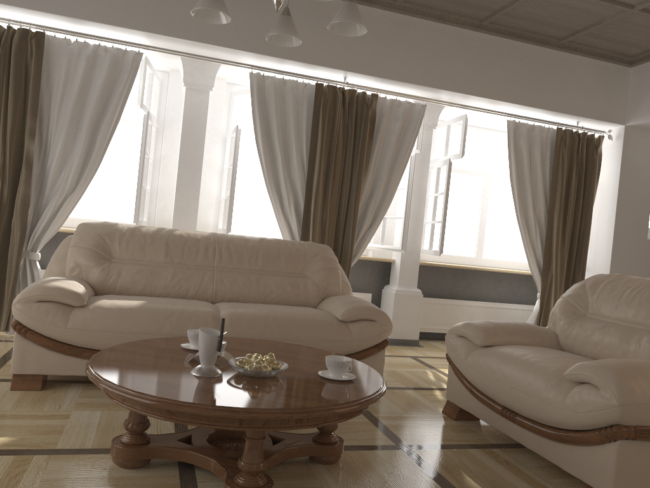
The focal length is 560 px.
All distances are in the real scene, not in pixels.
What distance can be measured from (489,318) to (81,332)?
4.27 meters

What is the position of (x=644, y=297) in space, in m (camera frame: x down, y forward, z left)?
(0.26, 2.76, -1.57)

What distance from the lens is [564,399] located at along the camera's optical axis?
230 cm

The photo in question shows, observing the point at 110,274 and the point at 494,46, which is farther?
the point at 494,46

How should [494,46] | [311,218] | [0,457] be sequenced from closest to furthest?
[0,457], [311,218], [494,46]

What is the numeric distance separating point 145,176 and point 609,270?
14.4ft

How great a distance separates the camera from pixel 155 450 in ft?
6.97

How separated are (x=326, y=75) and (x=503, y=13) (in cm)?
151

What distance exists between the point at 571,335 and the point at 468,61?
279 cm

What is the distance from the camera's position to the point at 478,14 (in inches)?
183

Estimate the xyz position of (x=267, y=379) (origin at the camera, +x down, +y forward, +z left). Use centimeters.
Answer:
(50, 208, 21)

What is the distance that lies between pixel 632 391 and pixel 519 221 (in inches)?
134

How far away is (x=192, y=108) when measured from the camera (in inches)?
187

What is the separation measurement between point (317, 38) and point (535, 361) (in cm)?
305

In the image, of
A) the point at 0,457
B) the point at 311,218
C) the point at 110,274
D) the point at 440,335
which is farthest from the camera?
the point at 440,335

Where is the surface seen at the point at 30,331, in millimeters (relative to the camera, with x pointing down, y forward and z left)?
(447, 2881, 1509)

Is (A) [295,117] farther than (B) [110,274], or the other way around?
(A) [295,117]

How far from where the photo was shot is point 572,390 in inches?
90.7

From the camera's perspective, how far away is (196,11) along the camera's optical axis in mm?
2377

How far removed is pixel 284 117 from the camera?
15.2ft

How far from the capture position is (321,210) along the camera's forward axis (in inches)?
182

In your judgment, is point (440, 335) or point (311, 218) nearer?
point (311, 218)

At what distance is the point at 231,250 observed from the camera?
380 cm
